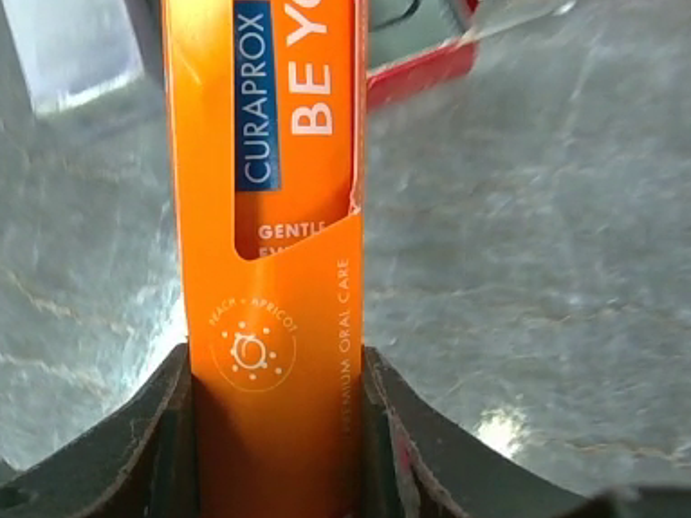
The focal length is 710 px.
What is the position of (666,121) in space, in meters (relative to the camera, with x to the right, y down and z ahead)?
(0.120, -0.051, 0.274)

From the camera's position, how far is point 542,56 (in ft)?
0.915

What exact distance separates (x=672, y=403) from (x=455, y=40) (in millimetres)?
151

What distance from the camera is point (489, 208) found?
0.899 feet

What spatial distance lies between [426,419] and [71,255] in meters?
0.217

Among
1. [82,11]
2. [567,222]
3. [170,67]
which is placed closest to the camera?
[170,67]

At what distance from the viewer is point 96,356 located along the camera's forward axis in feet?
0.902

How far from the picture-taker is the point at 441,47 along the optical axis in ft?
0.793

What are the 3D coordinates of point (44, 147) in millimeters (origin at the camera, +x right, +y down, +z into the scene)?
(-126, -47, 285)

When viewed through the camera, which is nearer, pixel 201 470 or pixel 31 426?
pixel 201 470

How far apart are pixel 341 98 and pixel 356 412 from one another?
0.055m

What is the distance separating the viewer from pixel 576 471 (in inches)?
10.33

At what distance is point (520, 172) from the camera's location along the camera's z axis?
0.901 ft

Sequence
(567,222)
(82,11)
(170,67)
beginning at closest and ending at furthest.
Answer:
(170,67), (82,11), (567,222)

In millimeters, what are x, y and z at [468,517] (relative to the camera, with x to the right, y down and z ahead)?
(11, 23, 63)

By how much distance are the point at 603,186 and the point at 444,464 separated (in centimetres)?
21.1

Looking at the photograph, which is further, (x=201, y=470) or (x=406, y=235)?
(x=406, y=235)

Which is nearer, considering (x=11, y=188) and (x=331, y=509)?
(x=331, y=509)

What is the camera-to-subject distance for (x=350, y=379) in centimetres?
12.3

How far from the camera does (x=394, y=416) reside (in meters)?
0.104

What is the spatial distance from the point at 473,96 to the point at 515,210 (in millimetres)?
47

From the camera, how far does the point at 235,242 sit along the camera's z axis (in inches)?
4.53

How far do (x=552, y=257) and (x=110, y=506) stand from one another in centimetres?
22.7
